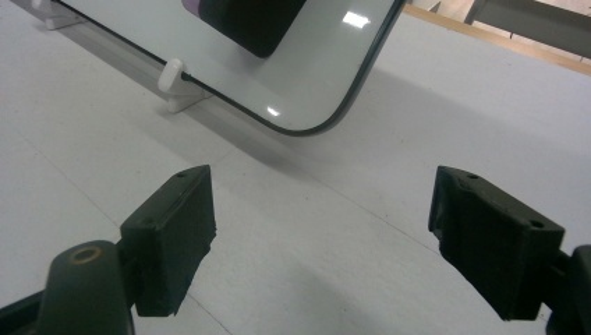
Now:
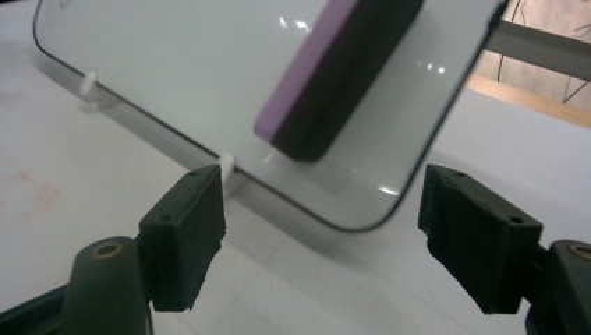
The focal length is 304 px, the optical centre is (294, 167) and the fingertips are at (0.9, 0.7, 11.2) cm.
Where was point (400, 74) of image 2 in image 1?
out of view
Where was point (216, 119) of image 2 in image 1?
[165, 22]
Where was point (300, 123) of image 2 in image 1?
out of view
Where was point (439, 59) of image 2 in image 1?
out of view
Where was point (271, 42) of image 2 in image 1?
out of view
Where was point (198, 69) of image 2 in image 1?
out of view
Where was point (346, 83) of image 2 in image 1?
out of view
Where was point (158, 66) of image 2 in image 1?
out of view
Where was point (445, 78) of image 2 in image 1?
out of view
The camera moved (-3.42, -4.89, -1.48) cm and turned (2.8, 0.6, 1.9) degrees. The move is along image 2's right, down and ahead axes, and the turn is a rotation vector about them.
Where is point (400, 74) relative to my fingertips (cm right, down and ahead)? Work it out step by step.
Same point in image 1: out of view, so can't triangulate
Estimated depth ≈ 17.3 cm
Right of the camera = (x - centre x) · depth / focal length = (400 - 294) · 17.3 / 304 = 6.0 cm
Down from the camera = (y - centre y) · depth / focal length = (74 - 167) · 17.3 / 304 = -5.3 cm
From the fingertips = (right, down, depth) - fingertips = (6.0, -5.3, 17.3) - (0.9, 0.7, 11.2) = (5.1, -6.0, 6.1) cm
Would closing now pinch that exact spot? no
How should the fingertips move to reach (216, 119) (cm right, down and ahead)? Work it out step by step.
Same point in image 1: (165, 22)
Lens distortion: small
Without the rotation = (165, 22) rotated by (-2.8, -0.6, -1.9) degrees = (160, 44)
Parallax in y = 44 - 119 = -75 px
Pixels from centre = 44 - 167 = -123 px
Depth = (focal length · move down - pixels from centre · move ahead) / parallax = (304 · (-4.89) - (-123) · (-1.48)) / (-75) = (-1486.56 - 182.04) / (-75) = -1668.6 / (-75) = 22.2 cm
Right of the camera = (x - centre x) · depth / focal length = (216 - 294) · 22.2 / 304 = -5.7 cm
Down from the camera = (y - centre y) · depth / focal length = (119 - 167) · 22.2 / 304 = -3.5 cm
From the fingertips = (right, down, depth) - fingertips = (-5.7, -3.5, 22.2) - (0.9, 0.7, 11.2) = (-6.6, -4.2, 11.0) cm
Would closing now pinch that exact spot? no
